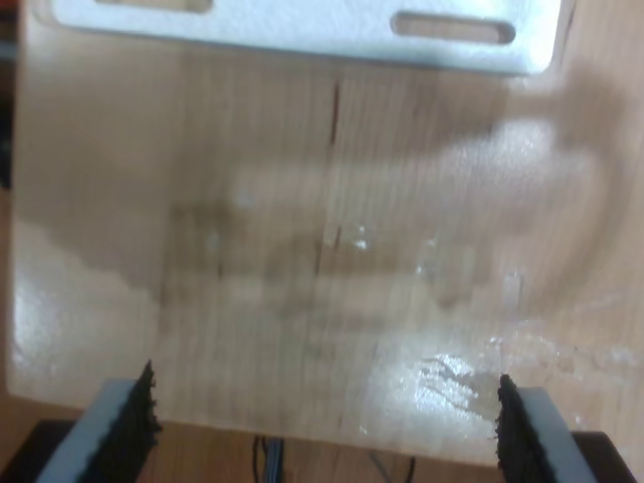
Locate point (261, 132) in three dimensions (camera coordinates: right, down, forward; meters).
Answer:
(-0.018, -0.029, 0.164)

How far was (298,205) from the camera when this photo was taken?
0.169m

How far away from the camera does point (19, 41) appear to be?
16.0 cm

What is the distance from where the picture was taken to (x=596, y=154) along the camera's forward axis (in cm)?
16.3

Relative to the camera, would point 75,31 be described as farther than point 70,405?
No

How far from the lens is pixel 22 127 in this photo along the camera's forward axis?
0.543 ft

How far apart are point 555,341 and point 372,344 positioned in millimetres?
52

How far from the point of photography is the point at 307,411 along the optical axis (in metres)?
0.185

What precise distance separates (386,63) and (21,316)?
12.6cm

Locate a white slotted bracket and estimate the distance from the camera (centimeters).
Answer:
(302, 26), 15.3 centimeters

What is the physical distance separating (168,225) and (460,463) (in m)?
0.116

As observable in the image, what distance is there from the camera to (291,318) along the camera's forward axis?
17.8 cm

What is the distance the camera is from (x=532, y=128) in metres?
0.162

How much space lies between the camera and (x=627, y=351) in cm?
17.6

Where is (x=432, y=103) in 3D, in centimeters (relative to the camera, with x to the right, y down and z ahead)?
(2.7, -3.6, 16.1)

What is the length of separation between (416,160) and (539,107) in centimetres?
3.4

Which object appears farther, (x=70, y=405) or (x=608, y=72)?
(x=70, y=405)
